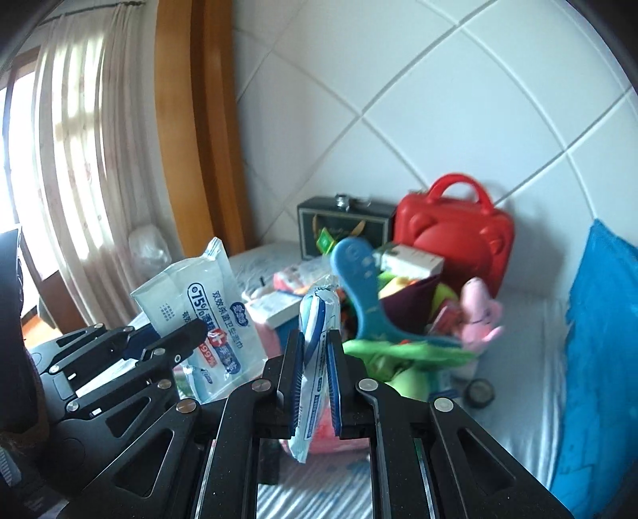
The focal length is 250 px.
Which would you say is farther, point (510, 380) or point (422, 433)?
point (510, 380)

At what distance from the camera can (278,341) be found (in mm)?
358

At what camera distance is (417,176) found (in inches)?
24.39

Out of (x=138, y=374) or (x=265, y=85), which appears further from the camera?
(x=265, y=85)

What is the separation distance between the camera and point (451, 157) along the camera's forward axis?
55.3cm

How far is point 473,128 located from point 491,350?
22.19 inches

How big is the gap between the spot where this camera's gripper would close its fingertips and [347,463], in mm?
275

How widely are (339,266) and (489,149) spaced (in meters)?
0.570

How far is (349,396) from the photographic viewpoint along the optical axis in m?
0.074

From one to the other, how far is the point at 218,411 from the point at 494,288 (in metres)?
0.603

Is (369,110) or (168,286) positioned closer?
(168,286)

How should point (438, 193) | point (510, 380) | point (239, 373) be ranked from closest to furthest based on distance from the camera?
point (239, 373) → point (510, 380) → point (438, 193)

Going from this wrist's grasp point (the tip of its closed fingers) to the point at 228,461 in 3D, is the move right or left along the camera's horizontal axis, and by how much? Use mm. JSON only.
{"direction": "left", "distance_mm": 21}

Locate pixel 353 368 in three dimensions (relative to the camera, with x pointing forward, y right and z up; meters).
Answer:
(0.092, 0.016, -0.038)

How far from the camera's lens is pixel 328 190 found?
737 millimetres

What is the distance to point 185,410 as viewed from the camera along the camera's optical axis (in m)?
0.060

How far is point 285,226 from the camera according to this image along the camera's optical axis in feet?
2.979

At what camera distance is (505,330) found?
0.444 m

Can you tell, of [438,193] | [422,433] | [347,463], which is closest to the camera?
[422,433]

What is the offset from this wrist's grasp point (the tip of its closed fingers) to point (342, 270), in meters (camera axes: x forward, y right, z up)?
(0.169, 0.033, 0.039)

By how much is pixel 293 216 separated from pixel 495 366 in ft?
2.499

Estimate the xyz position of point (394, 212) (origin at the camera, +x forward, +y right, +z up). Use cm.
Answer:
(61.3, 21.1, 15.9)

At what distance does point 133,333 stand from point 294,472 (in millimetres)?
288

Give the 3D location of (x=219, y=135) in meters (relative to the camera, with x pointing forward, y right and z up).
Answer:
(0.819, -0.375, 0.545)

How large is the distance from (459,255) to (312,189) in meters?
0.488

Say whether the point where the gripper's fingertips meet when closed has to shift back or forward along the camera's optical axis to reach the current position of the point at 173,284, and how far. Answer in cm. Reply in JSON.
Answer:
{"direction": "forward", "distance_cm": 2.3}

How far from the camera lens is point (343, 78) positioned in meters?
0.532
